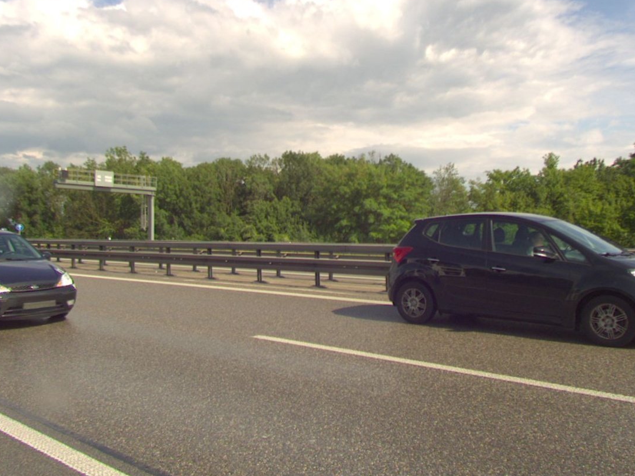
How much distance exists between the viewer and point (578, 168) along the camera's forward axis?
5895 centimetres

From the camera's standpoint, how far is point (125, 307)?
10.7 meters

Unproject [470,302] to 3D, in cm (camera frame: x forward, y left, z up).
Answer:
(801, -206, -84)

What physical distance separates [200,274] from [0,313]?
35.6ft

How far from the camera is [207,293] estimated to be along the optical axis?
42.5 feet

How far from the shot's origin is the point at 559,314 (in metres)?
7.24

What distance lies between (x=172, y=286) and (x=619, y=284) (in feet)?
35.1

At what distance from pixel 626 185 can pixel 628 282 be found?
49.6m

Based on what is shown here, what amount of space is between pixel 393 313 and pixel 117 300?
608 centimetres

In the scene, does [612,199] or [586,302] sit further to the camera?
[612,199]

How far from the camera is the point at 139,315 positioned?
9765 mm

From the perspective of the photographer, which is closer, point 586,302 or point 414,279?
point 586,302

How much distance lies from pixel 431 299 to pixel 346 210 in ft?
141

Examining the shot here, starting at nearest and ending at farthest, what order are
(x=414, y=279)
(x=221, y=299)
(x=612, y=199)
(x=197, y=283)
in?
1. (x=414, y=279)
2. (x=221, y=299)
3. (x=197, y=283)
4. (x=612, y=199)

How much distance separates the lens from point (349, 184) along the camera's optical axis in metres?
50.4

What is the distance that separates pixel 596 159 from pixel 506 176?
9011 mm

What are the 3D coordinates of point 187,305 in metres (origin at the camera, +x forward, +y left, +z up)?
(11.01, 2.45, -1.23)

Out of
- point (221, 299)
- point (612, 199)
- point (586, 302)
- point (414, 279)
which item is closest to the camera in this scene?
point (586, 302)

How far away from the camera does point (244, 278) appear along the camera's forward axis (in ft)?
58.5

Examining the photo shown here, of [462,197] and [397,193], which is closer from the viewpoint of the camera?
[397,193]

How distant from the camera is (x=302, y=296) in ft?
40.3

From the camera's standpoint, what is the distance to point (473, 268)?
802 cm

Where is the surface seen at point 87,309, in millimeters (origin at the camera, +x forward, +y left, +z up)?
(10675, 4196, -1262)
